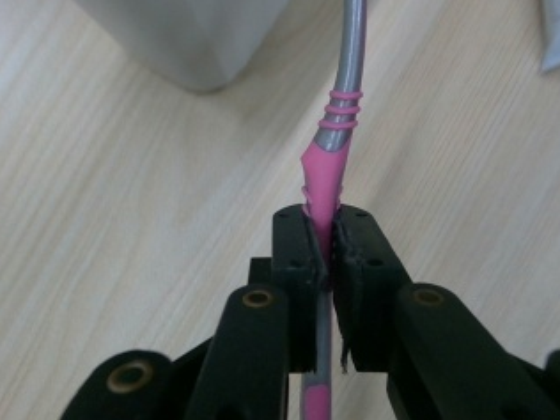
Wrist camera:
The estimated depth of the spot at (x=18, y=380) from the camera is 18 cm.
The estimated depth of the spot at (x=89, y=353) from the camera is 18 cm.
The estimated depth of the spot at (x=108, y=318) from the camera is 18 cm.
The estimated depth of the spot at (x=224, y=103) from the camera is 18 cm.
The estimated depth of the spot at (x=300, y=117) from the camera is 18 cm.
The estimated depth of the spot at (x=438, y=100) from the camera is 17 cm.
